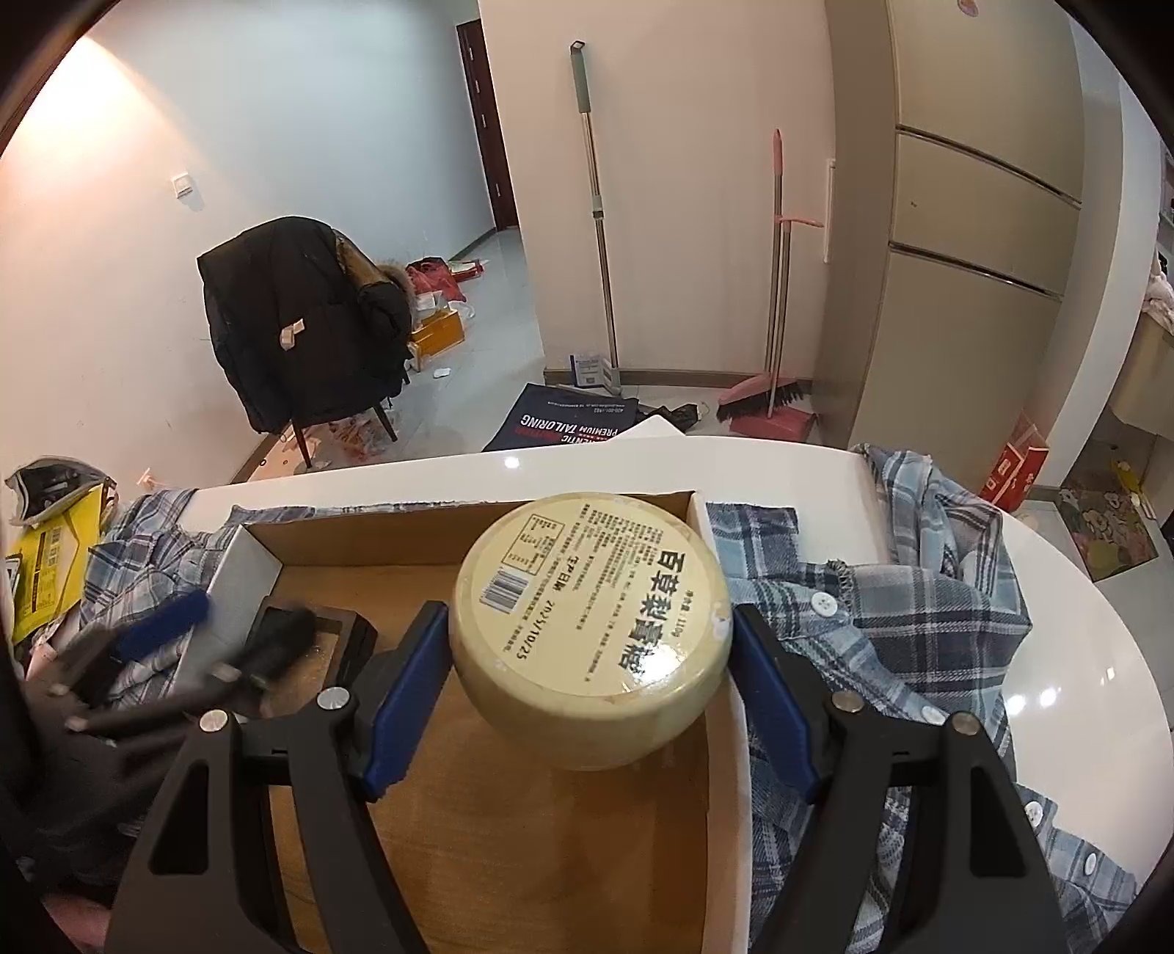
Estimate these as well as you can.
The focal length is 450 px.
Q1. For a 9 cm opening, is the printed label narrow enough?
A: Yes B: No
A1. A: Yes

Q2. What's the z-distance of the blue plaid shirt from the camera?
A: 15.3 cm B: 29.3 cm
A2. A: 15.3 cm

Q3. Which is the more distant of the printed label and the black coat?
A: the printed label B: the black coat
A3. B: the black coat

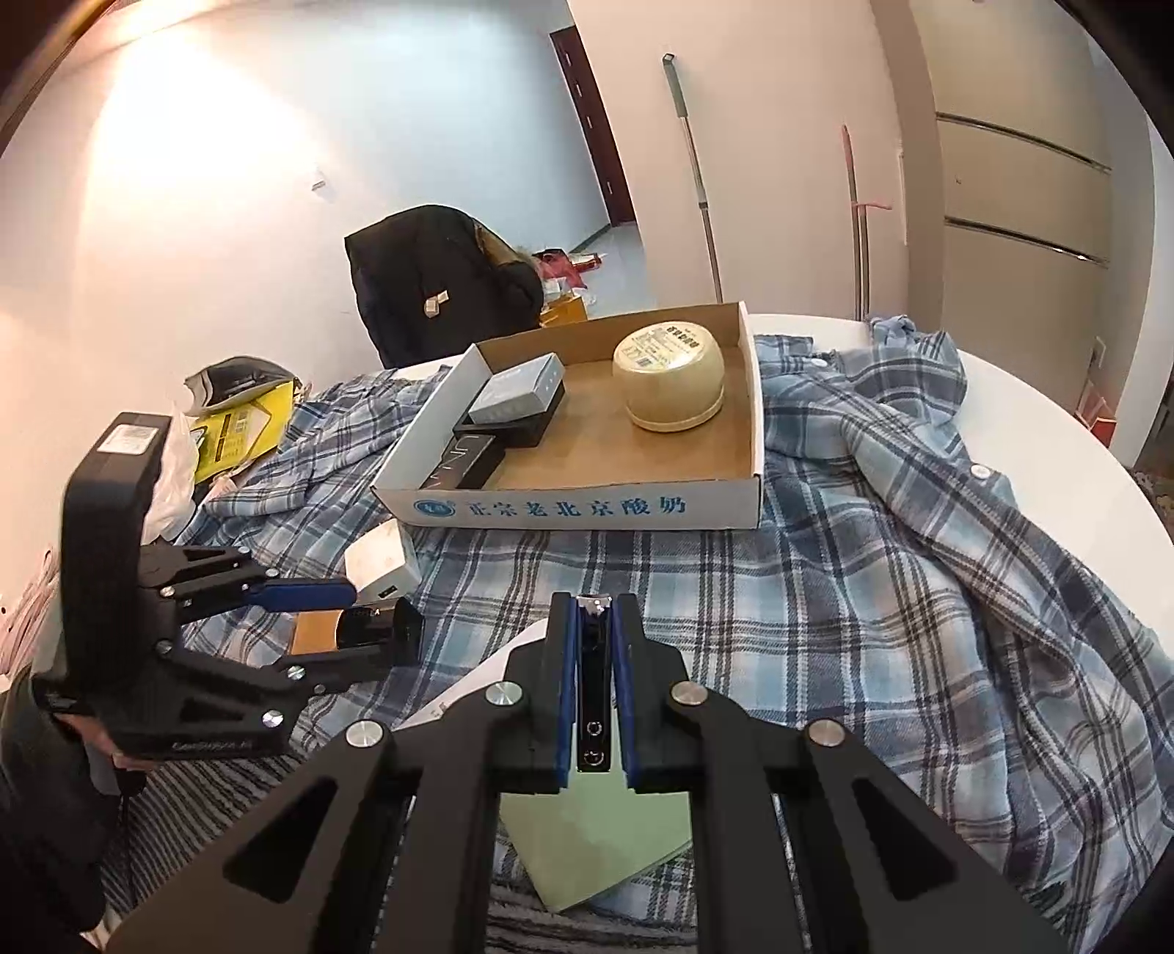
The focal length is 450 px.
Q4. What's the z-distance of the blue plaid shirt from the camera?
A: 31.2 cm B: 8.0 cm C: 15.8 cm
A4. C: 15.8 cm

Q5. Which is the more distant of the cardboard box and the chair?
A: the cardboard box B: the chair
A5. B: the chair

